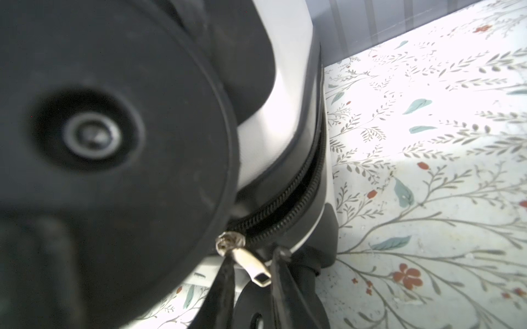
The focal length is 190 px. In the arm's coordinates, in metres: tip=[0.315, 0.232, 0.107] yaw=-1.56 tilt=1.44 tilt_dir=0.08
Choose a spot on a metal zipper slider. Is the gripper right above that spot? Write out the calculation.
Metal zipper slider: at (257, 269)
Going straight down, the gripper lands at: (251, 265)
Error right in the picture ~ 0.005 m
Error up in the picture ~ -0.004 m
Picture right, in the arm's axes = (cos(yaw), sin(yaw)) = (cos(-1.56), sin(-1.56)) = (0.011, -1.000)
Picture up, in the arm's axes = (-sin(yaw), cos(yaw)) = (1.000, 0.011)
Move = error right * picture right + error up * picture up = 0.005 * (0.011, -1.000) + (-0.004) * (1.000, 0.011) = (-0.004, -0.005) m
Goal = tip + move = (0.315, 0.232) + (-0.004, -0.005) = (0.311, 0.227) m
Length of the move = sqrt((-0.004)**2 + (-0.005)**2) = 0.006 m
Lined up (within 0.02 m)? 0.006 < 0.02, so yes
